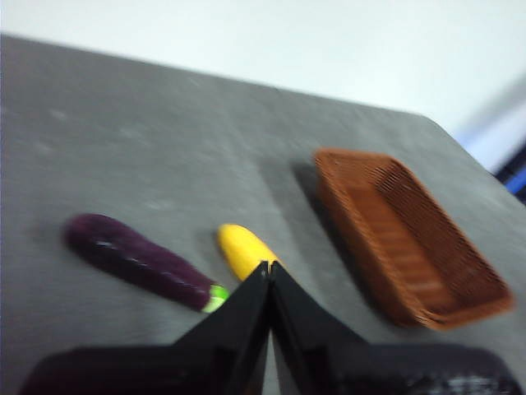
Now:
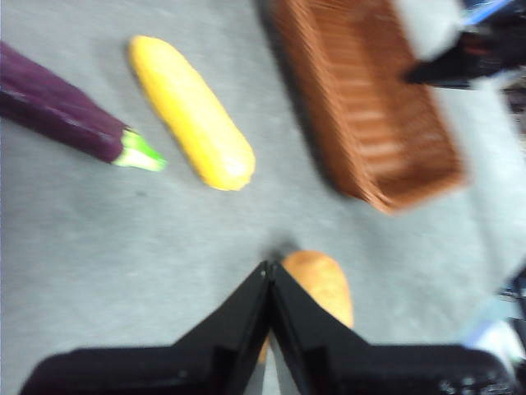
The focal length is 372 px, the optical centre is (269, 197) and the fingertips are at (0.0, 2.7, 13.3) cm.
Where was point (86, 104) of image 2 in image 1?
[189, 268]
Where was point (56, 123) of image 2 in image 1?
[168, 283]
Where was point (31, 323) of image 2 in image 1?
out of view
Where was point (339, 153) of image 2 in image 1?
[385, 284]
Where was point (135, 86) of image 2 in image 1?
[220, 258]
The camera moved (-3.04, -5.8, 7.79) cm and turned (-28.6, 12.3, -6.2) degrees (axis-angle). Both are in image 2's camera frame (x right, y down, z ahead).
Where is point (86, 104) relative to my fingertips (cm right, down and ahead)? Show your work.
Match in image 1: (189, 268)
Lens distortion: small
With the camera's turn undone = (189, 268) rotated by (28.6, -12.3, 6.2) degrees = (96, 60)
Shift in y = 60 − 104 = -44 px
Pixels from centre = 60 − 197 = -137 px
Depth = (focal length × move down − pixels from centre × move ahead) / shift = (372 × (-5.8) − (-137) × 7.79) / (-44) = (-2157.6 − (-1067.23)) / (-44) = -1090.37 / (-44) = 24.8 cm
Right of the camera = (x − centre x) × depth / focal length = (86 − 269) × 24.8 / 372 = -12.2 cm
Down from the camera = (y − centre y) × depth / focal length = (104 − 197) × 24.8 / 372 = -6.2 cm
From the fingertips = (right, down, depth) − fingertips = (-12.2, -6.2, 24.8) − (0.0, 2.7, 13.3) = (-12.2, -8.9, 11.5) cm
Between the fingers? no
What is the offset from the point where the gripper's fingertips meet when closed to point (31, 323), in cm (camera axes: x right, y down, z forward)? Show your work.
Match in image 1: out of view, so can't triangulate
Depth by eye ≈ 21.6 cm
Right of the camera = (x − centre x) × depth / focal length = (31 − 269) × 21.6 / 372 = -13.8 cm
Down from the camera = (y − centre y) × depth / focal length = (323 − 197) × 21.6 / 372 = 7.3 cm
From the fingertips = (right, down, depth) − fingertips = (-13.8, 7.3, 21.6) − (0.0, 2.7, 13.3) = (-13.8, 4.6, 8.3) cm
Between the fingers? no
